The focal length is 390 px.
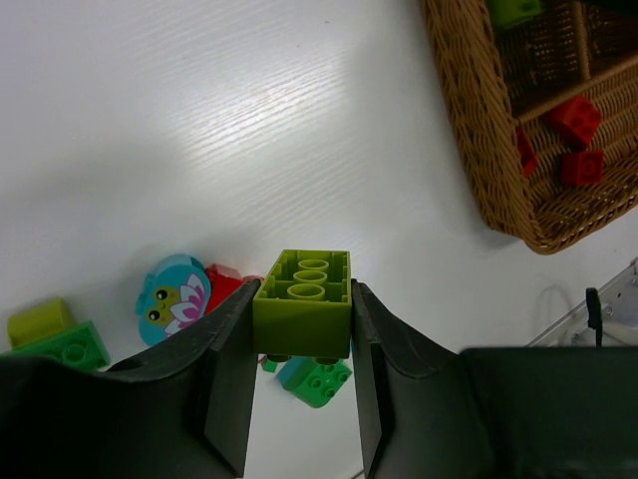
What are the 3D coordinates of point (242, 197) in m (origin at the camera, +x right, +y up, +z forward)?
(-0.061, 0.033, 0.297)

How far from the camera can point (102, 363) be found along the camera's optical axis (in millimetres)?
257

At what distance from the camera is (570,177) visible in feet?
1.26

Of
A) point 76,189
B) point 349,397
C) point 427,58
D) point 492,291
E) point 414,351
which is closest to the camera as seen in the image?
point 414,351

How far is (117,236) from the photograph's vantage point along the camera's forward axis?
0.889ft

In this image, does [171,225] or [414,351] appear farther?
[171,225]

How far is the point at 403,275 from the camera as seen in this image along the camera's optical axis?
0.36 meters

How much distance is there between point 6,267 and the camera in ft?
0.82

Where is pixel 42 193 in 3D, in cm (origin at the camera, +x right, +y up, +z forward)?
(-18.1, 3.0, 25.0)

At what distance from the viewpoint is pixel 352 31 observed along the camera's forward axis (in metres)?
0.30

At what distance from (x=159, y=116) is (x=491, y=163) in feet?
0.87

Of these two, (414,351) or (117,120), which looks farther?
(117,120)

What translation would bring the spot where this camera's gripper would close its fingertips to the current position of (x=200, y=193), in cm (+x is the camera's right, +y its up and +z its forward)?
(-8.2, 5.3, 13.6)

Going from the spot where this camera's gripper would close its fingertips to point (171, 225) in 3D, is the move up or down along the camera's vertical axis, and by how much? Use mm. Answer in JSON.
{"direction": "up", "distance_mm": 29}

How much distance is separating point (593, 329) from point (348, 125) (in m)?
0.37

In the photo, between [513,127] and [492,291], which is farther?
[492,291]

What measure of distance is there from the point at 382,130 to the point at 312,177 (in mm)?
73

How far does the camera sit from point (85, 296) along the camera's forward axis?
10.67 inches

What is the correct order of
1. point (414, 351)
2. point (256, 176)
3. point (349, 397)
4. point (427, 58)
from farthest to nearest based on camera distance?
point (349, 397)
point (427, 58)
point (256, 176)
point (414, 351)

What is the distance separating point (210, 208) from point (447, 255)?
0.23m

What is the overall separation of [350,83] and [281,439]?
0.31 m

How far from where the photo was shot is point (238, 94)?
0.28 m

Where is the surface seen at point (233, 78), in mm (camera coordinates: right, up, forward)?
(-64, 116, 279)

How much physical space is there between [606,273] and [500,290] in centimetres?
16.9

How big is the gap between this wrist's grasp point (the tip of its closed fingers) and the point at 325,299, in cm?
1.2

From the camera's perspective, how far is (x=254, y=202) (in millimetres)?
301

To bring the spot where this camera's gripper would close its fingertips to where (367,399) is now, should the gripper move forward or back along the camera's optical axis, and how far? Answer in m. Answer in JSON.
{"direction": "back", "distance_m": 0.060}
